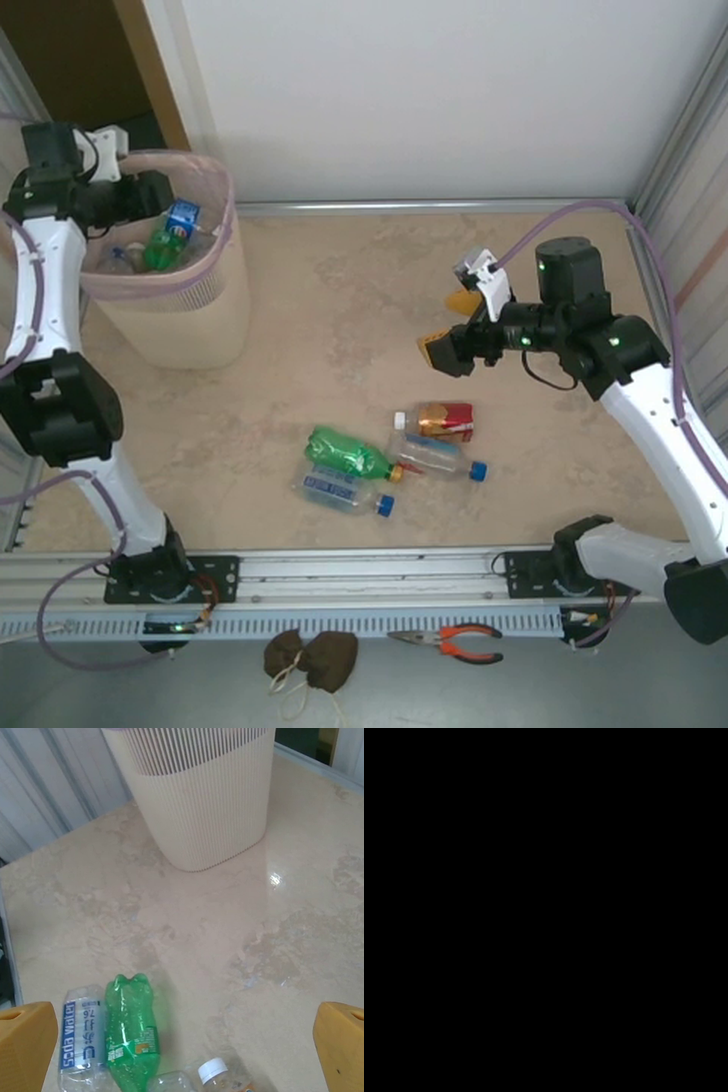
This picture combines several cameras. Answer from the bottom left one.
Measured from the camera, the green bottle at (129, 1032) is 13.5 in away.
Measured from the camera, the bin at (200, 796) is 16.6 in away.
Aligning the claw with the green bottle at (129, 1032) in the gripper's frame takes 2.5 in to the left and 8.3 in down.
